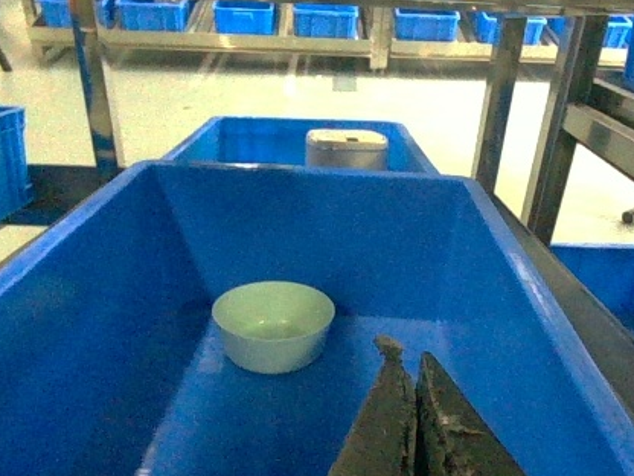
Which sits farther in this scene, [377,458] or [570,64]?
[570,64]

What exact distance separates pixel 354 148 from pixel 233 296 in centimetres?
38.8

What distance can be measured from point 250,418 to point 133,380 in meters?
0.120

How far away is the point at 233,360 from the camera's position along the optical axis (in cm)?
58.5

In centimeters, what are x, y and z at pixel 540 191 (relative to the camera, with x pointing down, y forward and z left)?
(-8.0, 101.7, -38.2)

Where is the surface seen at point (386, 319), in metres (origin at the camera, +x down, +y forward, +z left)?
(0.091, 0.677, -0.078)

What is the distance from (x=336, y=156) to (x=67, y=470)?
1.978 feet

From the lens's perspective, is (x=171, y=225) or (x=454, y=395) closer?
(x=454, y=395)

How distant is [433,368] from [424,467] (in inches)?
0.62

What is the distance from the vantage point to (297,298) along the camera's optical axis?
0.640 meters

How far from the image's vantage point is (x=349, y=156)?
930 mm

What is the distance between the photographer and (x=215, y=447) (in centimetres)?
48.9

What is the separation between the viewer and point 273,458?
0.480 meters

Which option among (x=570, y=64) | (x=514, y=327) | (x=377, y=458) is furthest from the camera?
(x=570, y=64)

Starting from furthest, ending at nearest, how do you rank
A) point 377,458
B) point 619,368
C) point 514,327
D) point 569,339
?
point 619,368 > point 514,327 > point 569,339 > point 377,458

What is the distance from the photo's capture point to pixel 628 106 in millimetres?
837

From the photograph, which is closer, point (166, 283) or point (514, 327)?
point (514, 327)

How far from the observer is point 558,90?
932 mm

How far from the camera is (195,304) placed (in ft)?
2.249

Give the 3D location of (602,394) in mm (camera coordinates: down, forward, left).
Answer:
(78, 295, -143)

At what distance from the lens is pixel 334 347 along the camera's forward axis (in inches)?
24.66

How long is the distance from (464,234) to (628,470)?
1.186 feet

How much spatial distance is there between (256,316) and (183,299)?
9.6 centimetres
